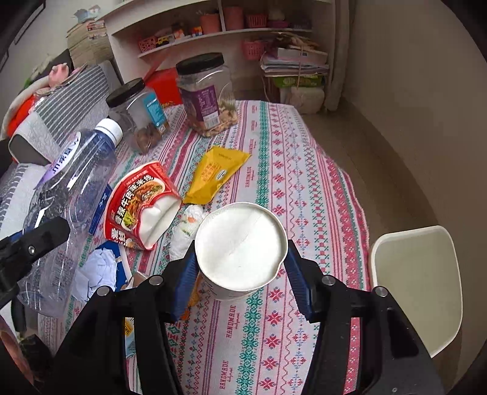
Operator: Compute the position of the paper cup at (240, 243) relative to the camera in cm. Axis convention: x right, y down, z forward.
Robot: -0.1, 2.5, 10.0
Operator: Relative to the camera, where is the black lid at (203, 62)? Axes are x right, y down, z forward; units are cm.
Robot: -7.0, -23.9, 26.0
